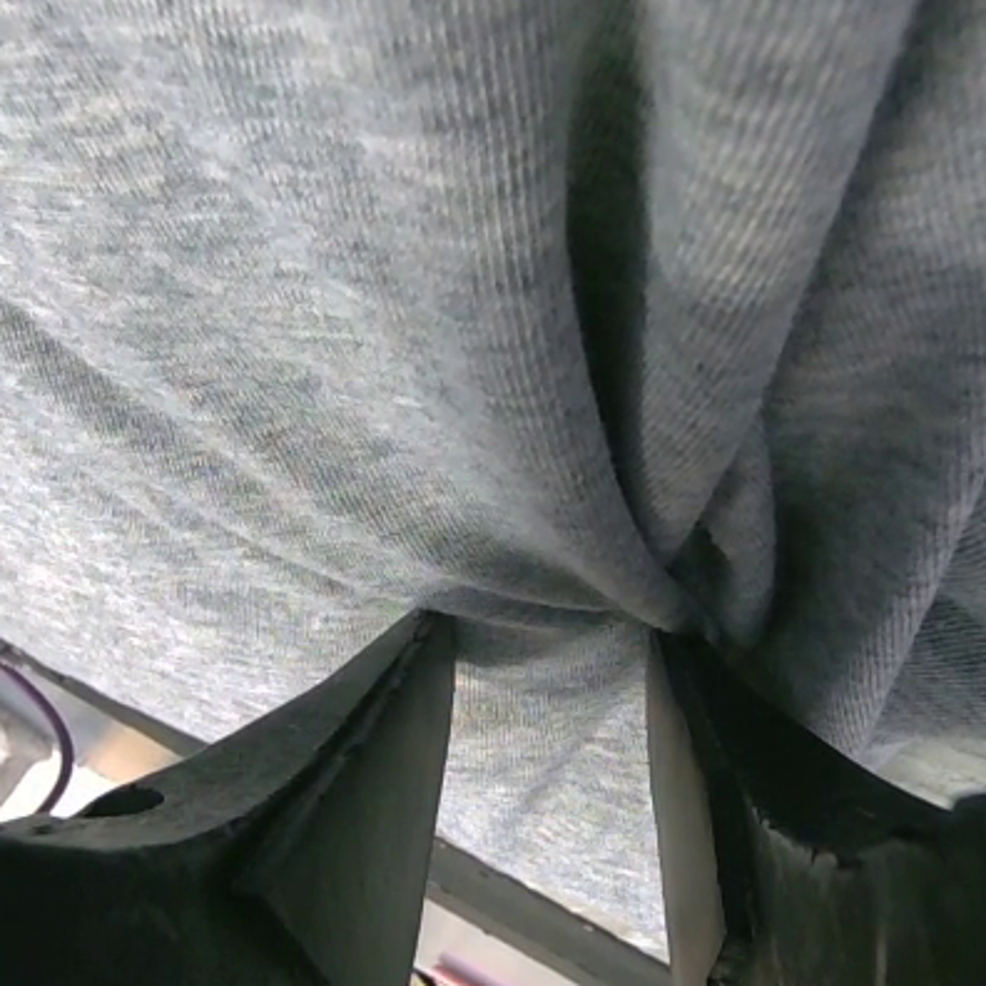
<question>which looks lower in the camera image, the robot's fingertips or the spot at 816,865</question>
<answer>the spot at 816,865</answer>
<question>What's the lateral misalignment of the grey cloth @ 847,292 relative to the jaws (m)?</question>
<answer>0.029 to the right</answer>
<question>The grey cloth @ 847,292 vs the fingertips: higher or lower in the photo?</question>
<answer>higher</answer>
